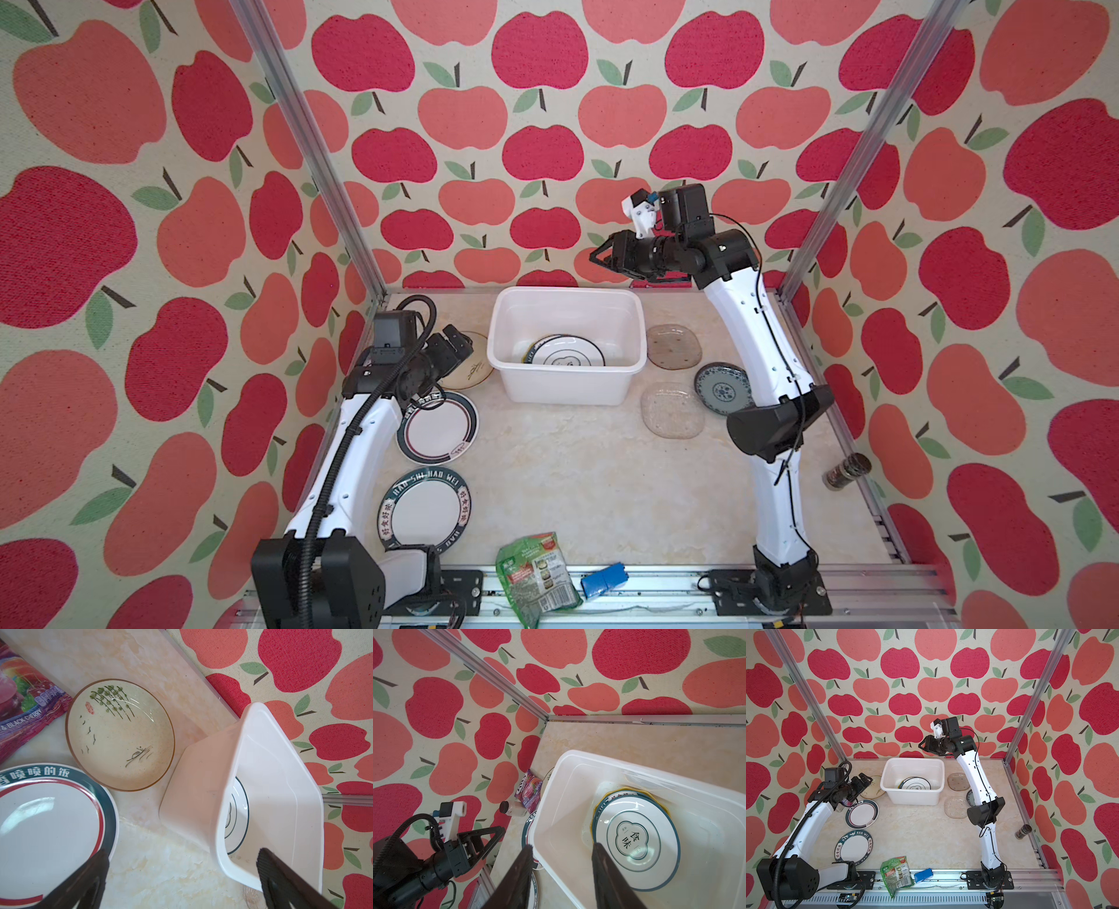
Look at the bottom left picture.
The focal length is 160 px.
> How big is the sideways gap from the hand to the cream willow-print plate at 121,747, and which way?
left: 112 mm
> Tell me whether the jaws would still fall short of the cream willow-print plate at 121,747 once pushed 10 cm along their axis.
yes
